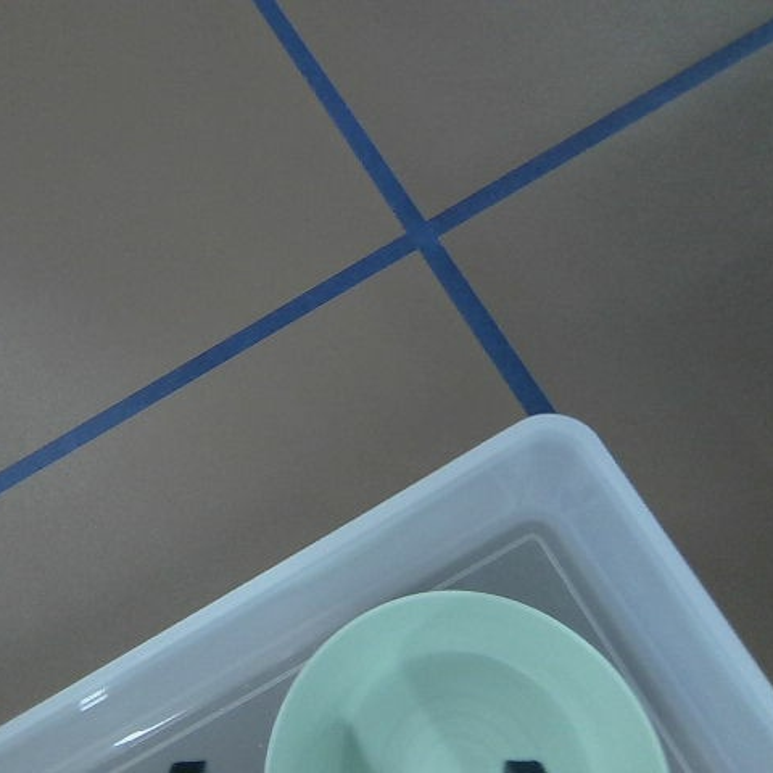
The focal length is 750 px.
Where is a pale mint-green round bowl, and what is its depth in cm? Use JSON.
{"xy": [443, 680], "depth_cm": 27.0}
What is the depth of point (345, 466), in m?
0.313
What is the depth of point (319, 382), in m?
0.328
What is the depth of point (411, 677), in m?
0.272
